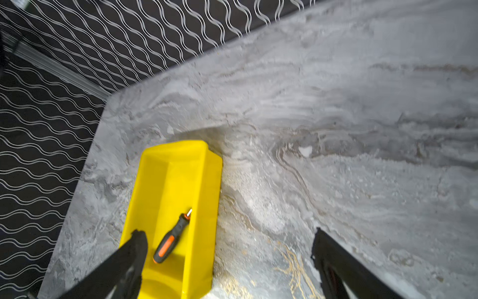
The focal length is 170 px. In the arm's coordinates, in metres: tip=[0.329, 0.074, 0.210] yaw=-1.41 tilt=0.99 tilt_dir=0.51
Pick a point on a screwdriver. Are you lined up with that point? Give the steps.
Screwdriver: at (170, 241)
Where the gripper would land if it went straight down: (291, 233)
Error right in the image ~ -0.220 m
Error up in the image ~ -0.012 m
Image right, in the arm's axes = (cos(yaw), sin(yaw)) = (cos(-1.41), sin(-1.41)) = (0.160, -0.987)
Image up, in the arm's axes = (-sin(yaw), cos(yaw)) = (0.987, 0.160)
Move = error right * image right + error up * image up = -0.220 * (0.160, -0.987) + (-0.012) * (0.987, 0.160) = (-0.047, 0.215) m
Goal = tip + move = (0.329, 0.074) + (-0.047, 0.215) = (0.282, 0.289) m
Distance to move = sqrt((-0.047)**2 + 0.215**2) = 0.220 m
Lined up (within 0.02 m)? 0.220 >= 0.02, so no
